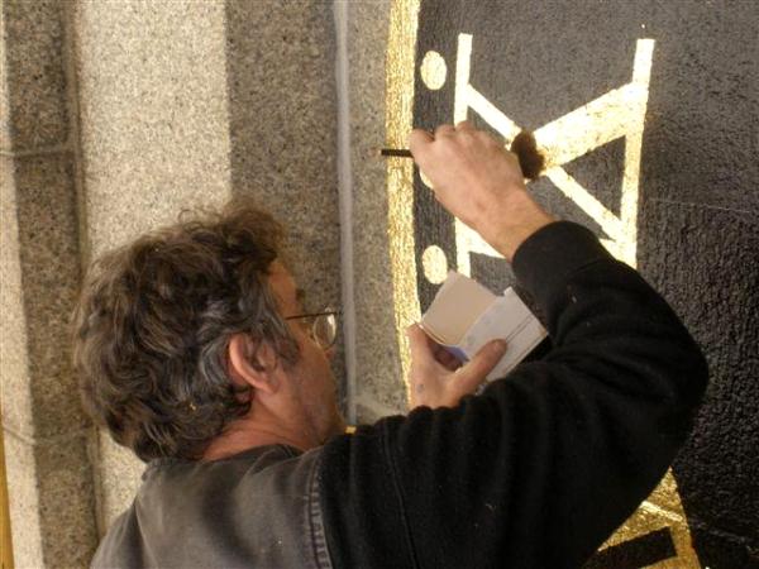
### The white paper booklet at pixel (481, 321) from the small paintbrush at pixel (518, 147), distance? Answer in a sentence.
From the white paper booklet at pixel (481, 321) to the small paintbrush at pixel (518, 147) it is 22 cm.

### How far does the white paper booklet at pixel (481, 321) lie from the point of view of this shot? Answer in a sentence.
Along the camera's viewing axis, the white paper booklet at pixel (481, 321) is 169 cm out.

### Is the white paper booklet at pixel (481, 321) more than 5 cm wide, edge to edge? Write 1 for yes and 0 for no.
1

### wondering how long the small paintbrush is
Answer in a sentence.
The estimate for the length of the small paintbrush is 17 cm.

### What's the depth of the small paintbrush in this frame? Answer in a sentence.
Looking through the camera, the small paintbrush is about 182 cm away.

